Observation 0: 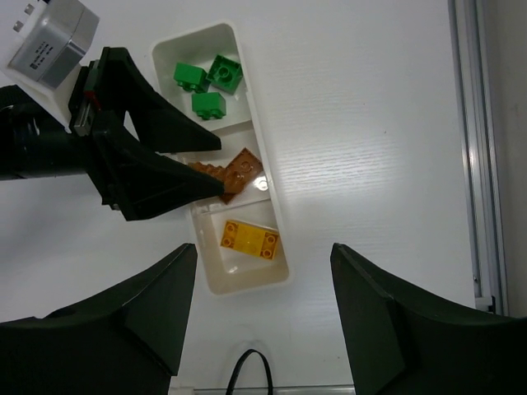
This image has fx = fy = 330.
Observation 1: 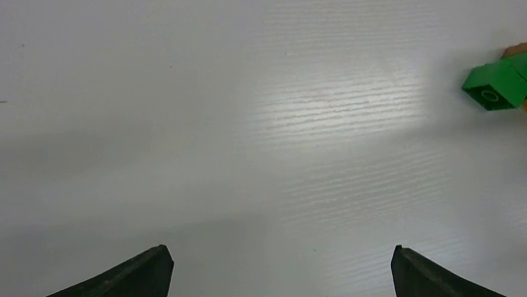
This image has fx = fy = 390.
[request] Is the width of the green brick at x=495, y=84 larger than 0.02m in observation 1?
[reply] Yes.
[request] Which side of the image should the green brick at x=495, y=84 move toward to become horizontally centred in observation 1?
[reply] Left.
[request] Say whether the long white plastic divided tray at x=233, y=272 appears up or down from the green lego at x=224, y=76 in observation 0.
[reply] Down.
